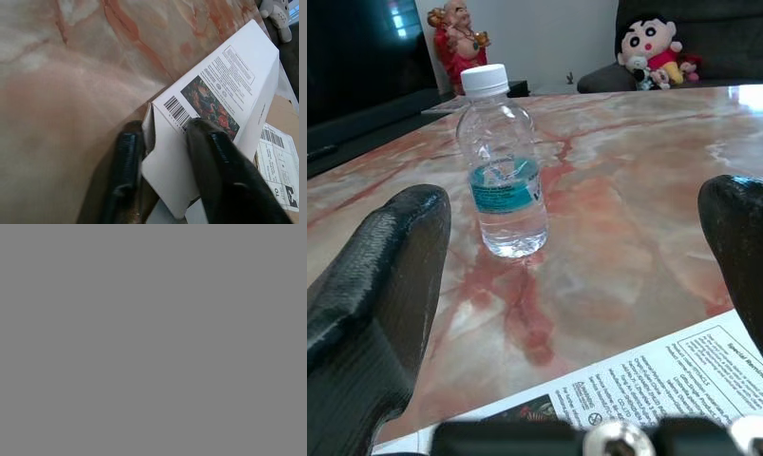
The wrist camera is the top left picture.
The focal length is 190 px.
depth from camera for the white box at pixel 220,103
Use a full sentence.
By my estimate, the white box at pixel 220,103 is 13.8 centimetres from the camera.

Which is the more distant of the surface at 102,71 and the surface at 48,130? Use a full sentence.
Between the surface at 102,71 and the surface at 48,130, the object deeper in the scene is the surface at 102,71.

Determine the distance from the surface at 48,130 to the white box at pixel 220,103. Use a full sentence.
A straight line from the surface at 48,130 to the white box at pixel 220,103 would be 11.1 centimetres long.

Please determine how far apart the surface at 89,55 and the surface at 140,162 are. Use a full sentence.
Going straight from the surface at 89,55 to the surface at 140,162 covers 8.2 centimetres.

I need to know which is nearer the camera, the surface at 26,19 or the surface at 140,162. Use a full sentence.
Between the surface at 26,19 and the surface at 140,162, the lens is nearest to the surface at 140,162.

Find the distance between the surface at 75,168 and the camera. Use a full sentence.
Seen from the camera, the surface at 75,168 lies at a depth of 8.9 centimetres.

